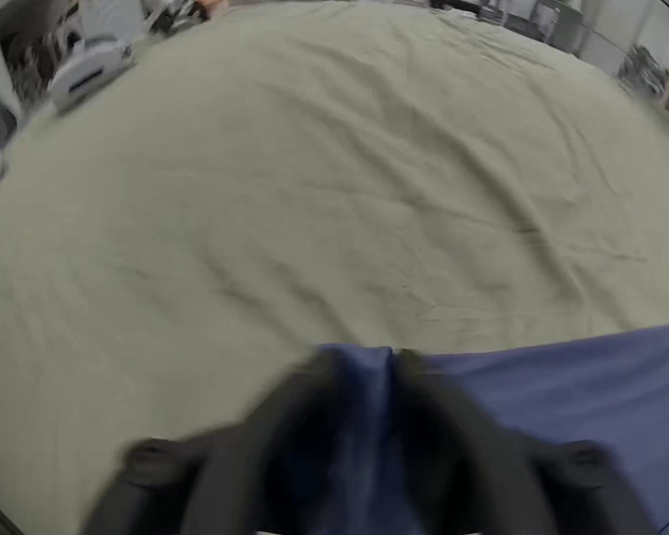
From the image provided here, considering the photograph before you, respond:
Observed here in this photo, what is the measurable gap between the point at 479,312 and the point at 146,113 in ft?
1.154

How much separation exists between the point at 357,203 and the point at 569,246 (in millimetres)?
136

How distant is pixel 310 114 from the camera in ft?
0.635

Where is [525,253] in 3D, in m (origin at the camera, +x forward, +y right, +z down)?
(0.128, 0.105, -0.005)

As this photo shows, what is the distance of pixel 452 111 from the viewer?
193 mm

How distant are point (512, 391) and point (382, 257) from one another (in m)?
0.093

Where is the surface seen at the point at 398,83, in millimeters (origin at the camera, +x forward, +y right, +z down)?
(219, 57, -176)

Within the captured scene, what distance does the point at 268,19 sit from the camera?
0.398 m

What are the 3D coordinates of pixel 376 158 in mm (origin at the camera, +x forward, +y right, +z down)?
(165, 26, -69)

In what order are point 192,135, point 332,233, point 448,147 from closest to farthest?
point 332,233, point 448,147, point 192,135

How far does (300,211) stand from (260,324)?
0.064m

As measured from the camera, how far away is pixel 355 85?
0.710ft

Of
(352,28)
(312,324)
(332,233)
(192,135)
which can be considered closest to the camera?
(312,324)

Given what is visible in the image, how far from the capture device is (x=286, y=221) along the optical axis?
0.146 metres

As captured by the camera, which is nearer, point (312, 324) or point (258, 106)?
point (312, 324)

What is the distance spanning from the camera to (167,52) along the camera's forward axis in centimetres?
35.7

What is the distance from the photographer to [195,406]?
10.4 cm

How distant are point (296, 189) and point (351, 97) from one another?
115 mm

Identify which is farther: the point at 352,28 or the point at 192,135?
the point at 352,28

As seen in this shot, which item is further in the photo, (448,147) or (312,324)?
(448,147)

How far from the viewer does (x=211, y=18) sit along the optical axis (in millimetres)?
491

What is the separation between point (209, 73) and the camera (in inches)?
10.27

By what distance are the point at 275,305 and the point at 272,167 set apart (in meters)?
0.092
